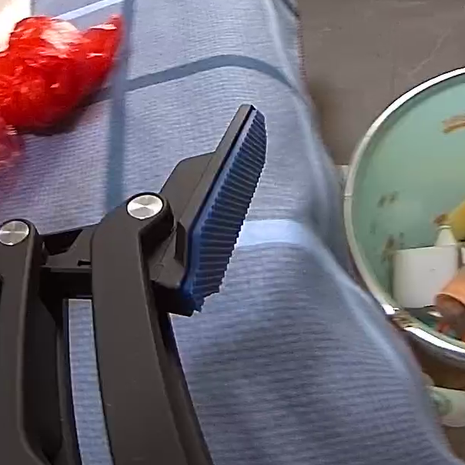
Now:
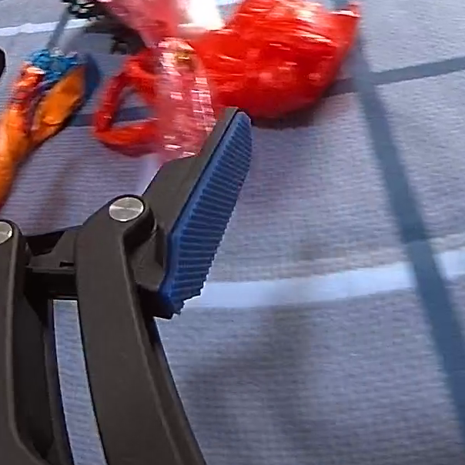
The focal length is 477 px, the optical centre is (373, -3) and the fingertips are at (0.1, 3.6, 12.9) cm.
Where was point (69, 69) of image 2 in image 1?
out of view
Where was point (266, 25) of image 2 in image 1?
[23, 45]
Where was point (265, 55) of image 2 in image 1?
[24, 72]
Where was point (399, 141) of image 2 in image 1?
[127, 142]
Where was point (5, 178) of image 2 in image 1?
out of view
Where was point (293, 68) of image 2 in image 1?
[42, 81]
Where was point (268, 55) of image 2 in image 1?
[26, 72]
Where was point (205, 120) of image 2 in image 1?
out of view
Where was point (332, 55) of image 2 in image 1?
[69, 67]
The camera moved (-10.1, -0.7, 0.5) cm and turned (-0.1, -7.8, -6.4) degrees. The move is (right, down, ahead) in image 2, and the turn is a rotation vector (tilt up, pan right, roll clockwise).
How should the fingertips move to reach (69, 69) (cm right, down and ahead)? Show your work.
In image 1: out of view, so can't triangulate
Depth by eye: about 22.2 cm
Right of the camera: about -16.8 cm
Down from the camera: about 4.0 cm
From the fingertips = (right, down, depth) - fingertips = (-16.8, 4.0, 22.2) - (0.1, 3.6, 12.9) = (-16.9, 0.4, 9.3) cm
Is that point where the fingertips would close? no
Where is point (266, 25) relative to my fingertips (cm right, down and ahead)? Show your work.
In image 1: (23, 45)
Lens distortion: too large to triangulate
Depth by eye: about 20.5 cm
Right of the camera = (x - centre x) * depth / focal length = (266 - 373) * 20.5 / 477 = -4.6 cm
Down from the camera = (y - centre y) * depth / focal length = (25 - (-3)) * 20.5 / 477 = 1.2 cm
From the fingertips = (right, down, depth) - fingertips = (-4.6, 1.2, 20.5) - (0.1, 3.6, 12.9) = (-4.7, -2.4, 7.6) cm
Is that point where the fingertips would close? no
